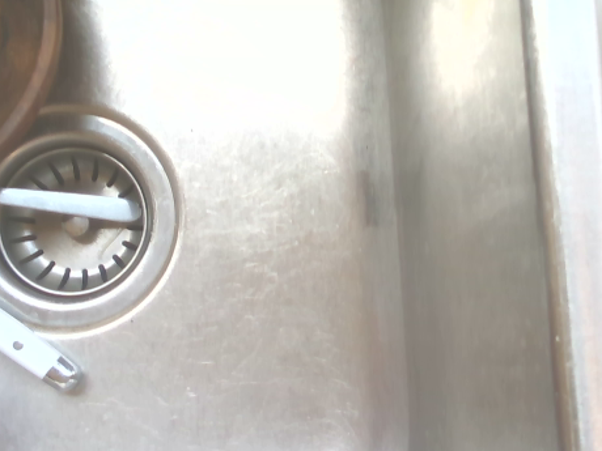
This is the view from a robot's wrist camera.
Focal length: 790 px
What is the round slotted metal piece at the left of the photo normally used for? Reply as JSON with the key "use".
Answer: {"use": "catching food scraps while letting water run out"}
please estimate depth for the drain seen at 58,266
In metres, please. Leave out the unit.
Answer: 0.388
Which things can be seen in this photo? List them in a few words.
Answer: Metal sink, drain strainer, brown round-edged object, white-and-clear-tipped object
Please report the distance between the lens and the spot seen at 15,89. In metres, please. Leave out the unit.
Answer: 0.380
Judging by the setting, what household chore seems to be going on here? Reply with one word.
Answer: Dishwashing
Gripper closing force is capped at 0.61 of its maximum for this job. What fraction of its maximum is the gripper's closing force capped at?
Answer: 0.61 of maximum
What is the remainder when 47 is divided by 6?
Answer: The remainder is 5.
